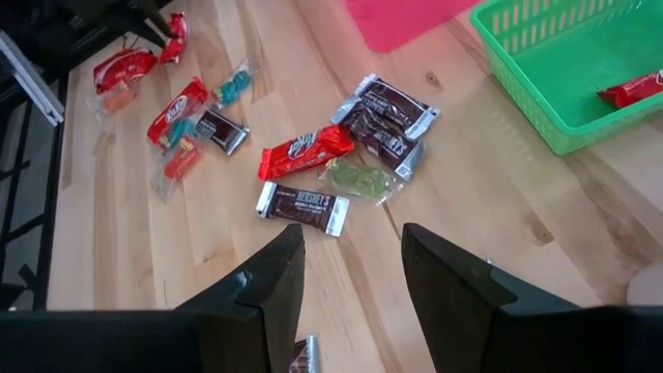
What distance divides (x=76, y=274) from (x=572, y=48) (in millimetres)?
499

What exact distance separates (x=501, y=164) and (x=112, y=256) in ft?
1.217

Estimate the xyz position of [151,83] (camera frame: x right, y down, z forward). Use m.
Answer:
(-0.233, -0.132, 0.438)

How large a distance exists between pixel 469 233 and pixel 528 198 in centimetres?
4.5

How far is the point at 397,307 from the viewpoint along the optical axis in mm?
226

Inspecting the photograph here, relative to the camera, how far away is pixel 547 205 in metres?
0.216

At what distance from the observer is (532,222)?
0.215 meters

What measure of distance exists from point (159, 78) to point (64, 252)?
0.235 m

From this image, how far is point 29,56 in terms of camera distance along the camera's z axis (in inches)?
19.56

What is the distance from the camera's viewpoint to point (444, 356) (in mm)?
78

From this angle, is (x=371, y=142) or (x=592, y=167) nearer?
(x=592, y=167)

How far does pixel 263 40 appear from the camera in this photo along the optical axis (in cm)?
38.6

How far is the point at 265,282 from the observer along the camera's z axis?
0.067 metres

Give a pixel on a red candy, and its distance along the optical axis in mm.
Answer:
(306, 150), 281 mm

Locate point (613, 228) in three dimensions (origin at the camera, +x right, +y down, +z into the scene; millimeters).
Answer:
(168, 26, 198)

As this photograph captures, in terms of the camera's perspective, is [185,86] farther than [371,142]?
Yes

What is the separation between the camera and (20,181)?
2.164 metres

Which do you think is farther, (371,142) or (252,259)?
(371,142)
